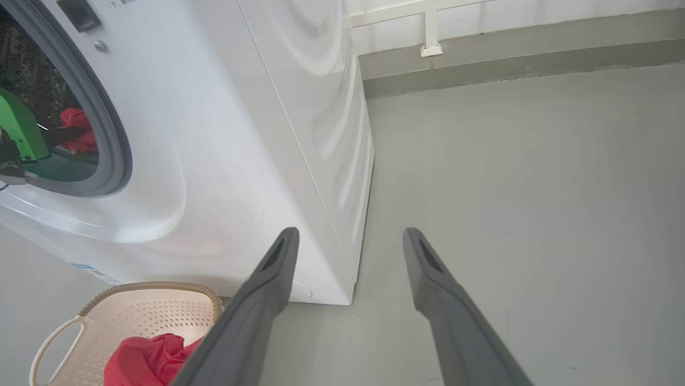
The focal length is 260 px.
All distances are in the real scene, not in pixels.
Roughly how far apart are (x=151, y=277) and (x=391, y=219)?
0.466 meters

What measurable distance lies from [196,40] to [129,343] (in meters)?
0.376

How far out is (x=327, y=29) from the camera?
0.337 meters

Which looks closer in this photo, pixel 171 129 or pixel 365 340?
pixel 171 129

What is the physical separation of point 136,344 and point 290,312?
219 millimetres

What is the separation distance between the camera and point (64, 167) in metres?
0.342

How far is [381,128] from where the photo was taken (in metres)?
0.770

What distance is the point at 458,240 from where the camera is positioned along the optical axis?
471mm

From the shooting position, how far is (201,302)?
405 mm

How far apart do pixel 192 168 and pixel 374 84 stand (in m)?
0.741

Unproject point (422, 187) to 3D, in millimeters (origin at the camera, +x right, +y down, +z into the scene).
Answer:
(181, -13, 578)

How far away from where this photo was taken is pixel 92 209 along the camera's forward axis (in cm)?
35.9

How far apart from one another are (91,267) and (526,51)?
1.200m

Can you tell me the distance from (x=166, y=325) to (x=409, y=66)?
3.035 feet

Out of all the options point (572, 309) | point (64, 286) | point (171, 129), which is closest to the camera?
point (171, 129)

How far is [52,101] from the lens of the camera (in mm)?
342

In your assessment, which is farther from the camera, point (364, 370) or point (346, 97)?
point (346, 97)

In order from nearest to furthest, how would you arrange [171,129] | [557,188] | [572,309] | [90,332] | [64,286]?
[171,129], [572,309], [90,332], [557,188], [64,286]

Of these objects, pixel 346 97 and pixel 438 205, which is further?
pixel 438 205

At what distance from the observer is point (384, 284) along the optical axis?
44.8 cm

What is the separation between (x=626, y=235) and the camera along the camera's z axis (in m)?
0.397

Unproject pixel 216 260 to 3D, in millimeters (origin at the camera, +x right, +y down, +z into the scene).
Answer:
(-176, 94, 370)

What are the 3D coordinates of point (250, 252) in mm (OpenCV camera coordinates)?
(-116, 75, 335)
